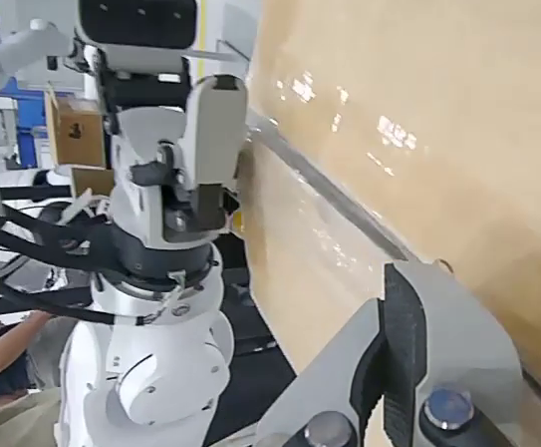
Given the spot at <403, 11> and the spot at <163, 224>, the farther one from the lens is the spot at <163, 224>.
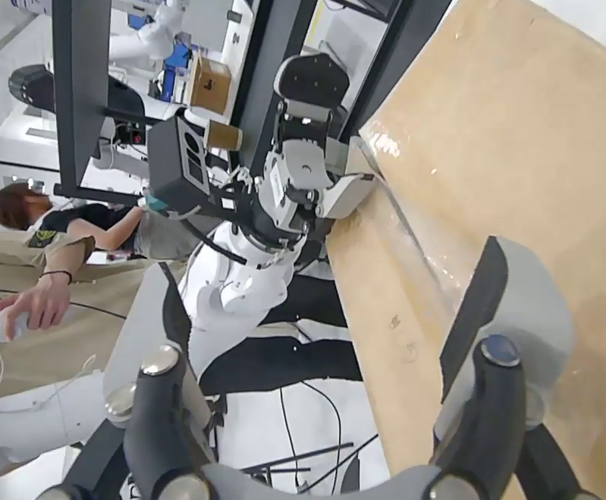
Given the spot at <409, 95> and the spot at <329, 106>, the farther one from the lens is the spot at <329, 106>.
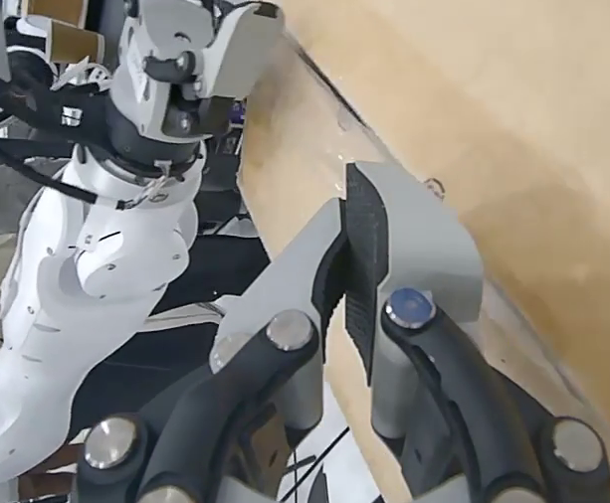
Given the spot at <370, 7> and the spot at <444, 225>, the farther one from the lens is the spot at <370, 7>.
